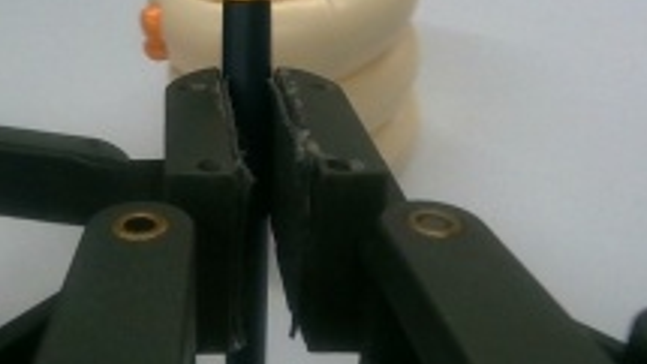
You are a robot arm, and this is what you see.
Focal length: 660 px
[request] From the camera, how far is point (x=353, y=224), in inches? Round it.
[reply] about 3 in
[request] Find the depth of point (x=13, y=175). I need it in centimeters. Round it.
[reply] about 15 cm
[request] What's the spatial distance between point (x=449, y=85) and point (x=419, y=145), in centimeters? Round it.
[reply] about 5 cm
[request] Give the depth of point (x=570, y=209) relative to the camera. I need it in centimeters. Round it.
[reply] about 27 cm
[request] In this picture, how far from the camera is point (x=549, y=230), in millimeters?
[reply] about 267 mm
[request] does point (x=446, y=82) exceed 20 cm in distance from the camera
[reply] yes
